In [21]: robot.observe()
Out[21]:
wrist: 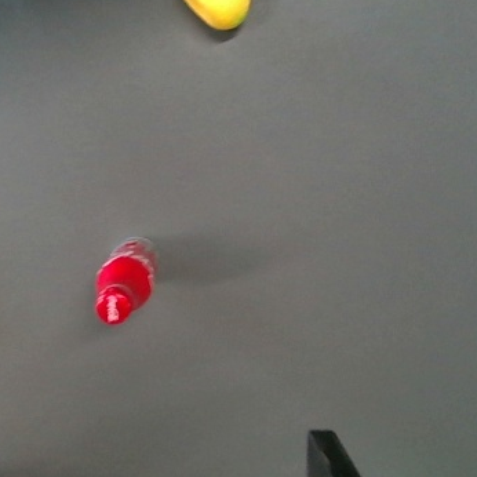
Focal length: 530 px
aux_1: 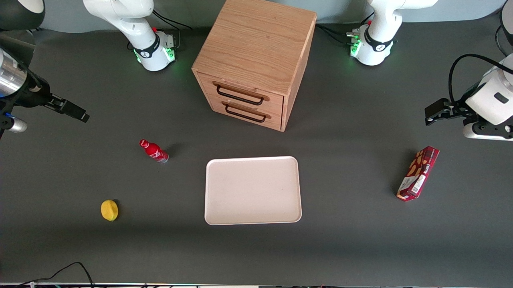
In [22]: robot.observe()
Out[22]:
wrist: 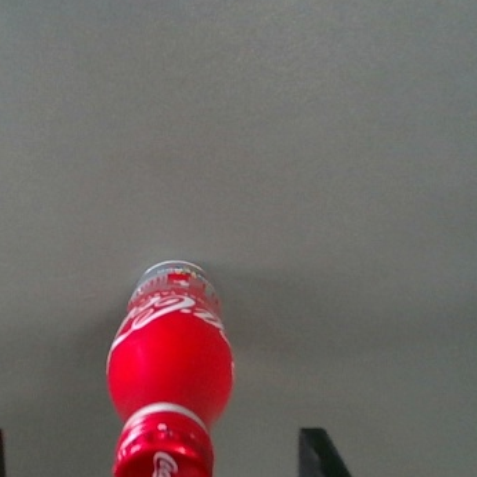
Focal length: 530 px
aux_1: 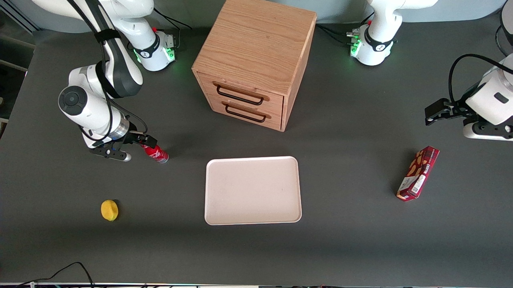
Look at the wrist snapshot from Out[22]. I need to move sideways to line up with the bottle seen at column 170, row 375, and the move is 0.007 meters right.
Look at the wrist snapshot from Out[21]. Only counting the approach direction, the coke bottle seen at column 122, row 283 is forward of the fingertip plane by 0.284 meters.
